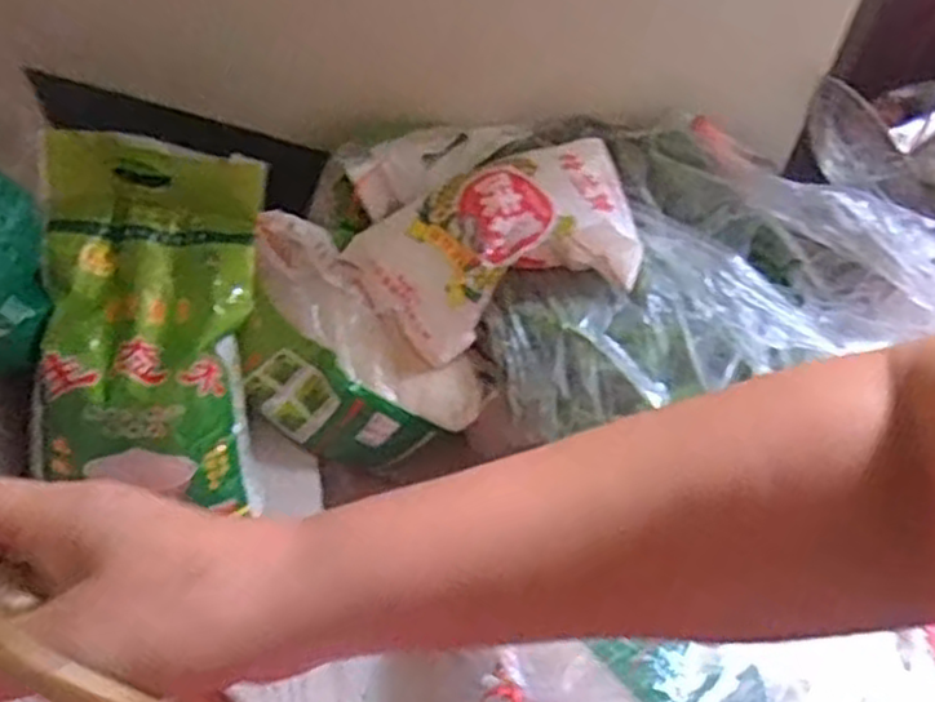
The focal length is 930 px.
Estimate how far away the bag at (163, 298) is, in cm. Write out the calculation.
Edge pixels: (163, 142), (148, 491)
Actual size ≈ 32.4 cm
Size in the image = sqrt((163 - 148)^2 + (491 - 142)^2) = 349 px
Distance = focal length * actual size / size in the image = 930 * 32.4 / 349 = 86.3 cm
